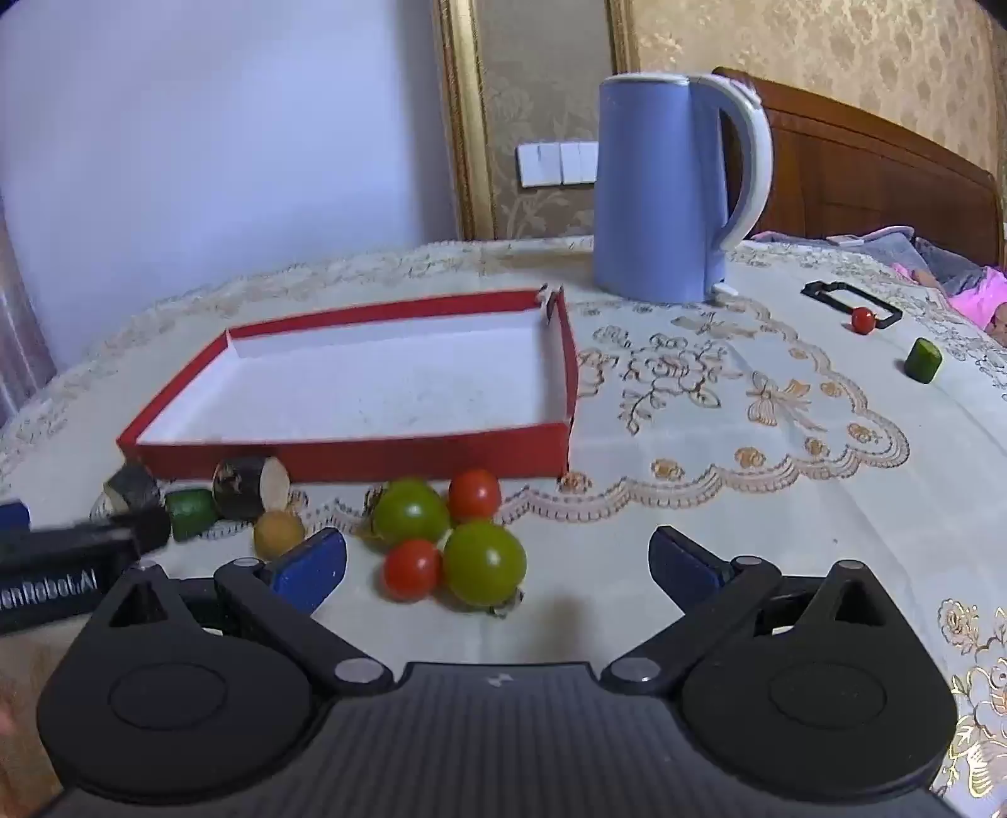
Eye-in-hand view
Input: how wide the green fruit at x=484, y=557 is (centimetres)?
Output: I'd say 3.3 centimetres.
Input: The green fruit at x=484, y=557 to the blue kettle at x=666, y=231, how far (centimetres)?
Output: It comes to 36.0 centimetres.
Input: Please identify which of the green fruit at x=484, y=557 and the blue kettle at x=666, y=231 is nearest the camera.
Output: The green fruit, I think.
